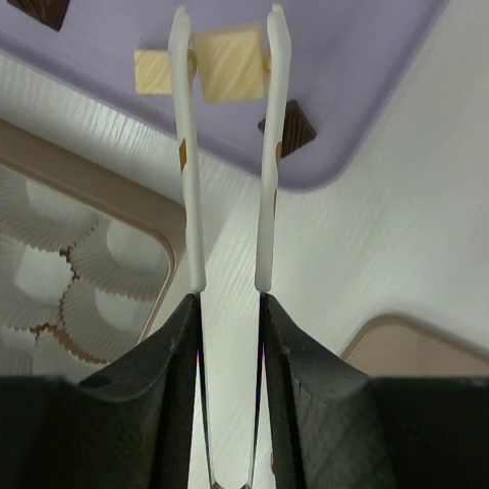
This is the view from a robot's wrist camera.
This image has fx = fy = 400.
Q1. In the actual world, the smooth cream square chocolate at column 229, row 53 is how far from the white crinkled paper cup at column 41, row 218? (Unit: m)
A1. 0.201

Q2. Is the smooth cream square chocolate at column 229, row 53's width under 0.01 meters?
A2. No

